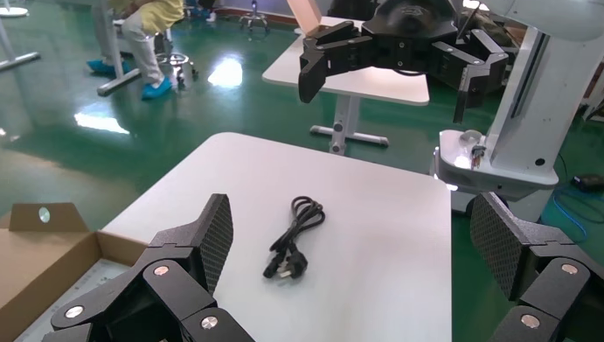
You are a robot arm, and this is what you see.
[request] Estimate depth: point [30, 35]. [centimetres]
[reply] The estimated depth of point [30, 35] from the camera is 453.4 cm.
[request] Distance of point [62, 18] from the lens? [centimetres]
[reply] The camera sees point [62, 18] at a depth of 529.4 cm.
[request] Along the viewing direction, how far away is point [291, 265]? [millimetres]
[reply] The distance between the lens and point [291, 265] is 607 mm.
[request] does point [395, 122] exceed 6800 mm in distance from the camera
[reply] No
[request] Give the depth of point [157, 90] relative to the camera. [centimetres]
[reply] Looking through the camera, point [157, 90] is about 323.6 cm away.
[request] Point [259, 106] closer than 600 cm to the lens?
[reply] Yes
